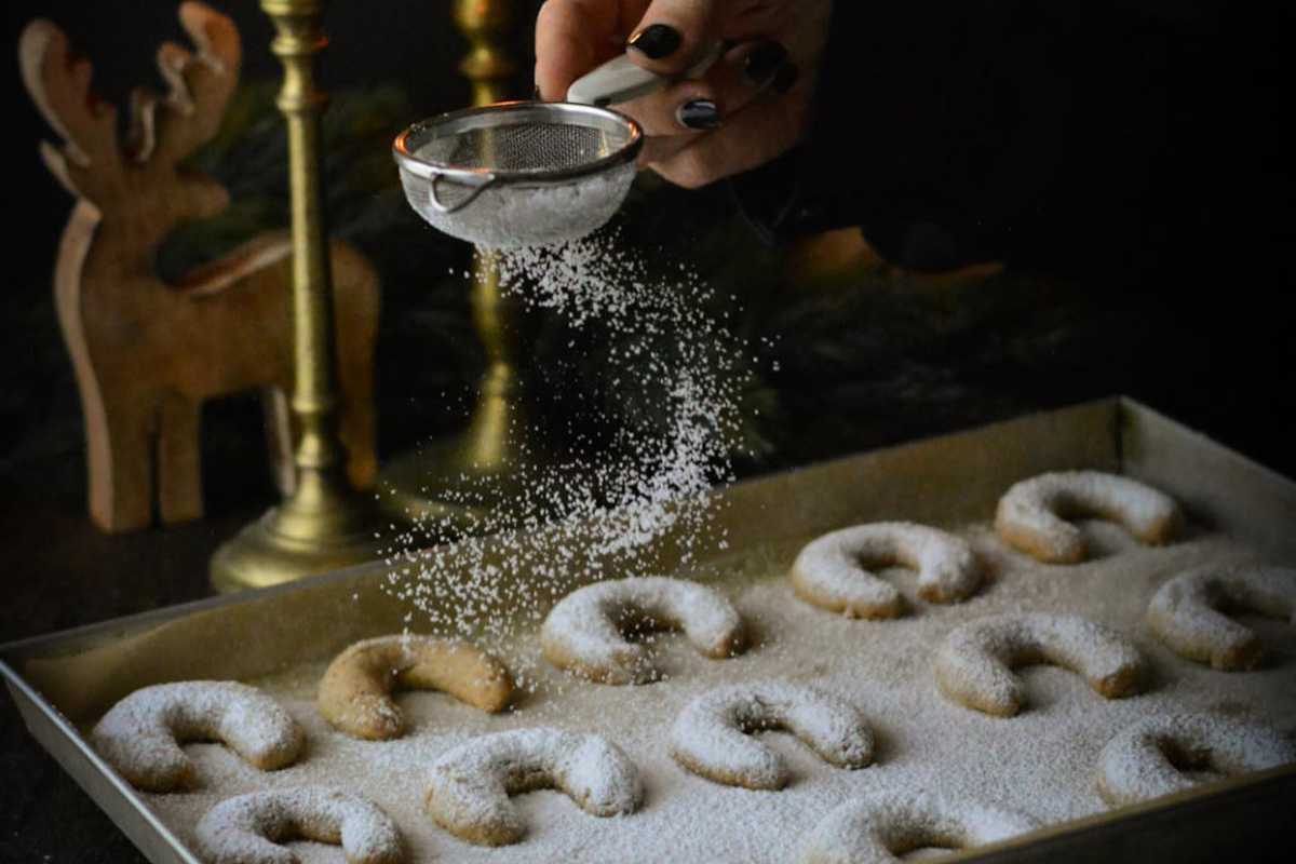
From where the picture was taken, pixel [237, 488] is about one hundred twenty-five centimetres away.
Seen from the camera, the sieve metal rim lies at a depth of eighty-seven centimetres.
Looking at pixel [1279, 300] and the fine mesh sieve, what sits nearer the lens is the fine mesh sieve.
The reindeer antler seen at [67, 105] lies at roughly one hundred fourteen centimetres from the camera.
The sieve mesh screen lies at roughly eighty-seven centimetres from the camera.
